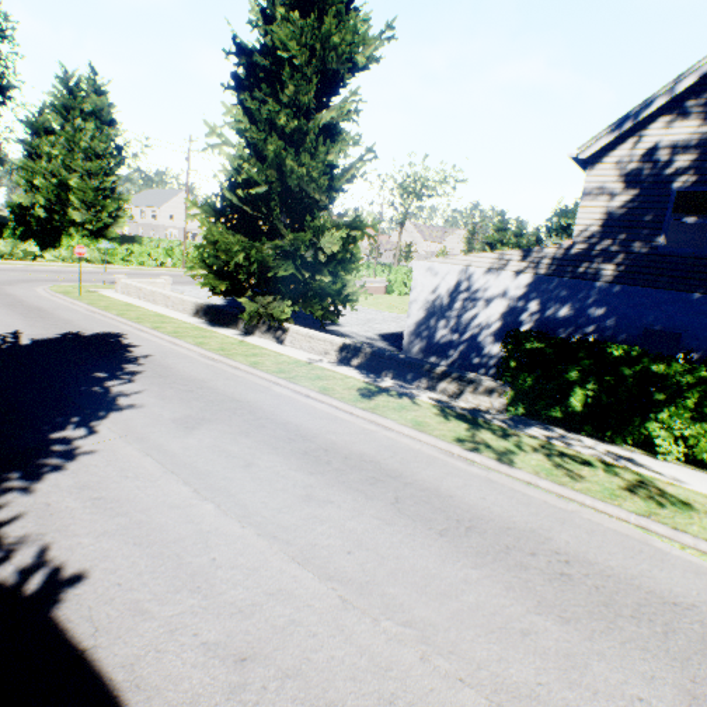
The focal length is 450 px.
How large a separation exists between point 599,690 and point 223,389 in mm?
8630

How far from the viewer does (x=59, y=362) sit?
36.2 feet

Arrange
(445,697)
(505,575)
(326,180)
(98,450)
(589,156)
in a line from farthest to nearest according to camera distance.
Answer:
(326,180) > (589,156) > (98,450) > (505,575) > (445,697)

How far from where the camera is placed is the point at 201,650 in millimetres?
4007

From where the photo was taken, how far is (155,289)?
2038 centimetres

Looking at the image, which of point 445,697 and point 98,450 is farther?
point 98,450

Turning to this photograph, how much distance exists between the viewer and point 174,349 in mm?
13602

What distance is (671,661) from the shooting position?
15.2 feet

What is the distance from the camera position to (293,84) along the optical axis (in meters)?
13.8

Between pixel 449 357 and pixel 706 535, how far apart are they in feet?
30.8

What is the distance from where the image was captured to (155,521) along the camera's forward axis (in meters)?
5.60

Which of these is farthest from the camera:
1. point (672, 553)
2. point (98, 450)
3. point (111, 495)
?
point (98, 450)

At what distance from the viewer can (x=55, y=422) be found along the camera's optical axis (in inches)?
308

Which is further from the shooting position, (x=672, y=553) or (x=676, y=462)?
(x=676, y=462)

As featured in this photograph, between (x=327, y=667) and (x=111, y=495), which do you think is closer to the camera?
(x=327, y=667)

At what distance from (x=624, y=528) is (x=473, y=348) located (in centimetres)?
864

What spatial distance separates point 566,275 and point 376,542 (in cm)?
1054

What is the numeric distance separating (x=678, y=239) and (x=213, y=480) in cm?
2165

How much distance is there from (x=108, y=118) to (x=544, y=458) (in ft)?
249

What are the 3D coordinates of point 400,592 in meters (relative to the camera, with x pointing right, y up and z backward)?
(0.50, -2.58, -5.01)

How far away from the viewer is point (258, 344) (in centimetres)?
1522

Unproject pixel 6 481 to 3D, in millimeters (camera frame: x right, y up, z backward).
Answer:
(-4674, -1714, -5971)

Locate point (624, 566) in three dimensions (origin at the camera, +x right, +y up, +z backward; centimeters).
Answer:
(348, -272, -604)
